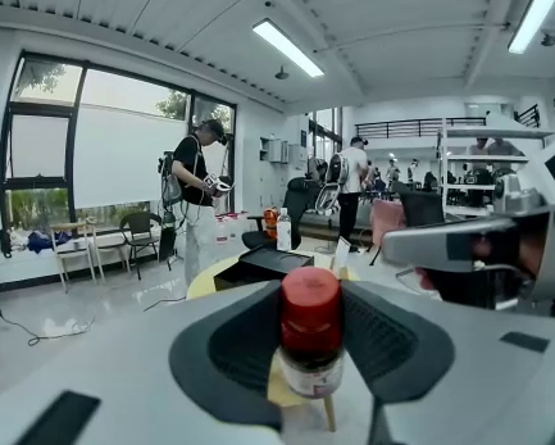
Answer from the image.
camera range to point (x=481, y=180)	1865 mm
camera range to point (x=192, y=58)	2247 mm
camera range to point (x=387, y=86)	2674 mm
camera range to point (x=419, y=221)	1577 mm
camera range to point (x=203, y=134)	1506 mm
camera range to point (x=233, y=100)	3267 mm
